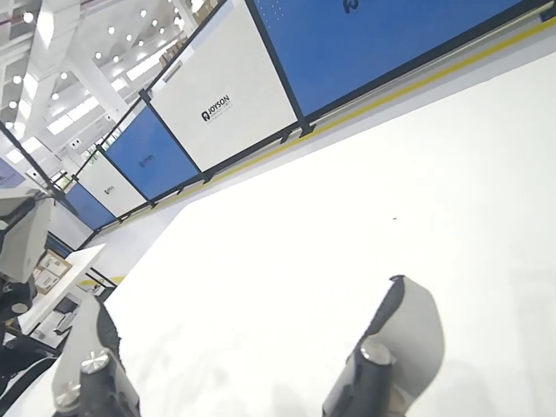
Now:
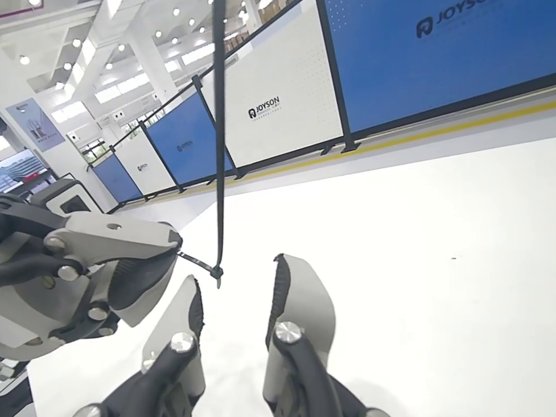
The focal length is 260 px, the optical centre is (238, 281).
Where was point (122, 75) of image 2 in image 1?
[70, 103]
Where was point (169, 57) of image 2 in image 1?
[114, 76]
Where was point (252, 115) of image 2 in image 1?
[206, 118]
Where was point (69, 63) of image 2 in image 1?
[13, 101]
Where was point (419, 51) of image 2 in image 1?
[351, 26]
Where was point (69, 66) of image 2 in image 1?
[15, 104]
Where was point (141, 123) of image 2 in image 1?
[99, 147]
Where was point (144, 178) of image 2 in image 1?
[114, 201]
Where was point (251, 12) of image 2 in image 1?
[186, 17]
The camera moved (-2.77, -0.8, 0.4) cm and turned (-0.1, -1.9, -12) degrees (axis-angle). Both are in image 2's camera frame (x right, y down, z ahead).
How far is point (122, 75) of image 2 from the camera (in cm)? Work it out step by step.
In image 1: (70, 103)
Lens distortion: small
Without the rotation = (70, 103) rotated by (0.1, 1.9, 12) degrees = (121, 76)
Shift in x = 121 - 122 = -1 px, too small to triangulate
Estimated depth ≈ 490.8 cm
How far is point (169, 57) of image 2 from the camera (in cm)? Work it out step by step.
In image 1: (114, 76)
Lens distortion: small
Without the rotation = (114, 76) rotated by (0.1, 1.9, 12) degrees = (169, 58)
Shift in y = 58 - 57 = 1 px, too small to triangulate
Estimated depth ≈ 496.7 cm
